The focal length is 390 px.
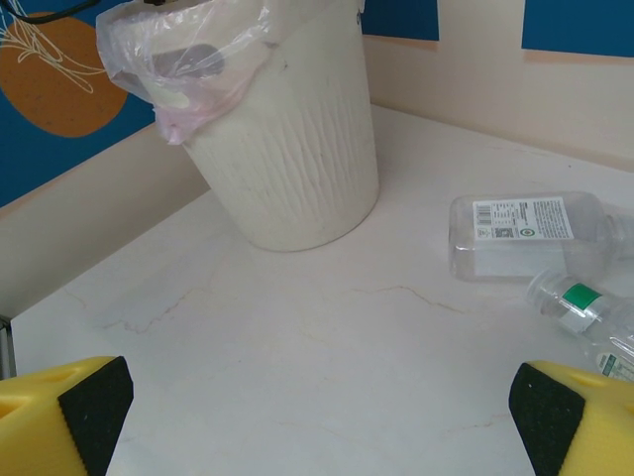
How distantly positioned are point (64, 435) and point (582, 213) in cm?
42.4

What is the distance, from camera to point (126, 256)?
1.998 feet

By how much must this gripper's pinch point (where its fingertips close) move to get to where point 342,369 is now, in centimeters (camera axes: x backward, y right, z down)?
(-28.2, 2.5, 9.3)

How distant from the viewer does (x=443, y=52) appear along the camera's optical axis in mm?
564

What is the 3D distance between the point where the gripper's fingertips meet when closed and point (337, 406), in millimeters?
284

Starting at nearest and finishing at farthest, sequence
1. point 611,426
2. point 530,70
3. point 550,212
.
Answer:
point 611,426 < point 550,212 < point 530,70

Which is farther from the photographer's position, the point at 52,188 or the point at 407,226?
the point at 52,188

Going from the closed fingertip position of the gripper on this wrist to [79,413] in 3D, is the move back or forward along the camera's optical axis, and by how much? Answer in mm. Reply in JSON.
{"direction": "back", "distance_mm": 18}

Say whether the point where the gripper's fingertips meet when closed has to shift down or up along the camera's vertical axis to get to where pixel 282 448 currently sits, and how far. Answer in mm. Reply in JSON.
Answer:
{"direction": "down", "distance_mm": 149}

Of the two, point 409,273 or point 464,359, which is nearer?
point 464,359

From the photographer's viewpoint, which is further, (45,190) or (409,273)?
(45,190)

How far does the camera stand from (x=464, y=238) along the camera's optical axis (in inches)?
15.16

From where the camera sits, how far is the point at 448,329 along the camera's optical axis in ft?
1.228

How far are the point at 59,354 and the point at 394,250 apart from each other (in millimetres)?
444

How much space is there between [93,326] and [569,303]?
1.785 feet

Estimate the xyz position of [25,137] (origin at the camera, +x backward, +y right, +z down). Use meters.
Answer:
(-0.540, -0.406, -0.141)

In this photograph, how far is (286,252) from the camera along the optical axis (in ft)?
1.691

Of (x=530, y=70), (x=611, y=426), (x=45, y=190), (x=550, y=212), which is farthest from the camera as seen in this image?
(x=45, y=190)

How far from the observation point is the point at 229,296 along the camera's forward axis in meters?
0.487

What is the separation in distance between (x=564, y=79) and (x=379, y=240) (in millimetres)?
288

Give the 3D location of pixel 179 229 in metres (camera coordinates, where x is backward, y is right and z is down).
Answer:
(-0.622, -0.216, -0.013)

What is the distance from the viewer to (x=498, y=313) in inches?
14.64

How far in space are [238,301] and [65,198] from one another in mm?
350

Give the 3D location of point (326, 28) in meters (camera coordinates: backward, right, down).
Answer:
(-0.345, 0.010, -0.187)

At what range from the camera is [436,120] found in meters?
0.649

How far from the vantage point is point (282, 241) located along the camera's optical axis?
1.630ft

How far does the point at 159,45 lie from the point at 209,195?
371 mm
